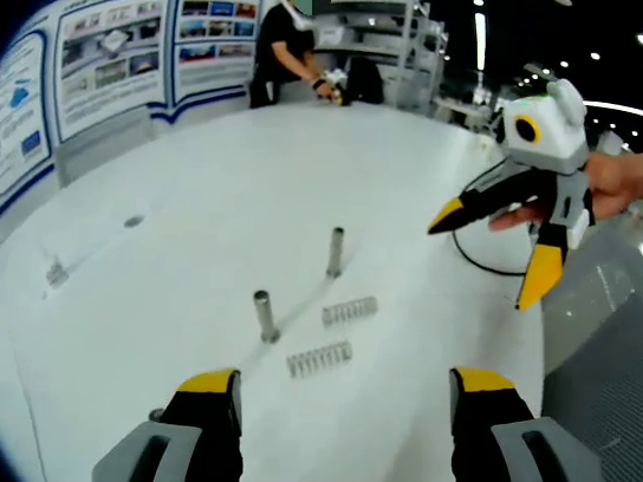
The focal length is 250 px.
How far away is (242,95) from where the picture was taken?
7.163ft

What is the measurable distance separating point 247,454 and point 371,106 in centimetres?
168.1

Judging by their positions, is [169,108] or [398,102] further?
[398,102]

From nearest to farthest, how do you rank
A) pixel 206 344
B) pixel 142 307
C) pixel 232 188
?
pixel 206 344, pixel 142 307, pixel 232 188

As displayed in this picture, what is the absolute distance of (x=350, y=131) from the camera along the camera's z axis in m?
0.787

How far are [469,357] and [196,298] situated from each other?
0.279 metres

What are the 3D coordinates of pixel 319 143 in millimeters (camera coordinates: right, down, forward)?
(-8, -265, 647)

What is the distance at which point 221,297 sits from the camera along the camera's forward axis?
237 mm

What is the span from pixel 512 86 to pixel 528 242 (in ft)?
21.675

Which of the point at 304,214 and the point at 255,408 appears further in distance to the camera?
the point at 304,214

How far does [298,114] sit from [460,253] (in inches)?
37.70

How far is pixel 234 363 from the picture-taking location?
0.602 feet

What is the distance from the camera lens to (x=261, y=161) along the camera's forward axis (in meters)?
0.523

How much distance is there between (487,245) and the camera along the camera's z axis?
13.05 inches

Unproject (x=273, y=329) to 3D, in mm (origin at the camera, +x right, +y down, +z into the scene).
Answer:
(-40, 72, 195)

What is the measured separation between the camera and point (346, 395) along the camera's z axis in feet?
0.550

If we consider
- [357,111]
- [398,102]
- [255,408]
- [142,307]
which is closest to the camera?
[255,408]

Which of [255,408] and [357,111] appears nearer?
[255,408]

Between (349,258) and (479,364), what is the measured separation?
18.7 centimetres

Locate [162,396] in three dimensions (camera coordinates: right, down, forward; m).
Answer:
(-0.137, 0.125, 0.148)

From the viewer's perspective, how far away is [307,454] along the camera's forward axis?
129 millimetres

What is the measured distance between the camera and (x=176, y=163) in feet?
1.730

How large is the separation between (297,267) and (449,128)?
138.0 centimetres
